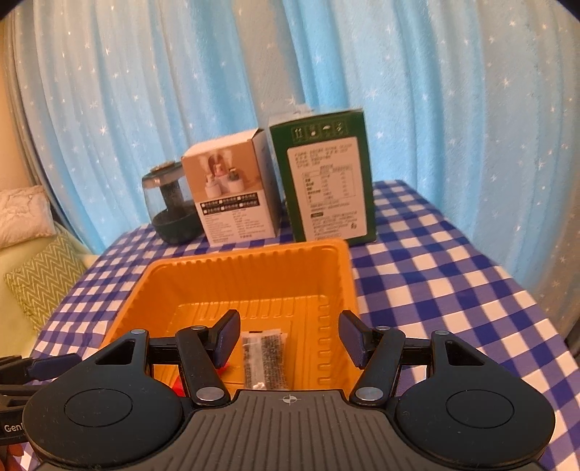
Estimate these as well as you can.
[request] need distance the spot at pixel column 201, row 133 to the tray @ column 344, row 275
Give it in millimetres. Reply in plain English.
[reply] 650 mm
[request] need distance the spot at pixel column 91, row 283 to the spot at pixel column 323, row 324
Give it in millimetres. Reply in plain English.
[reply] Around 519 mm, point to point.
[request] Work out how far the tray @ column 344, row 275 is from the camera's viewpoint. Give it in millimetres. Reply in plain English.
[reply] 268 mm.
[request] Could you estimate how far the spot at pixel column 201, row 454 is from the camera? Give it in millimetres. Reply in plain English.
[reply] I'd estimate 38 mm.
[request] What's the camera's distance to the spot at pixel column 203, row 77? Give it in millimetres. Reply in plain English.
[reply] That's 612 mm.
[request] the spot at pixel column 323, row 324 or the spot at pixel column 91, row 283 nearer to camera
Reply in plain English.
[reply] The spot at pixel column 323, row 324, I think.
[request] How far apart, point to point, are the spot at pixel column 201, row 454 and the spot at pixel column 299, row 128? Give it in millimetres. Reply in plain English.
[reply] Somewhere around 346 mm.
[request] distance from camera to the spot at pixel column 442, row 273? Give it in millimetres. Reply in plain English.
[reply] The spot at pixel column 442, row 273 sits about 321 mm away.
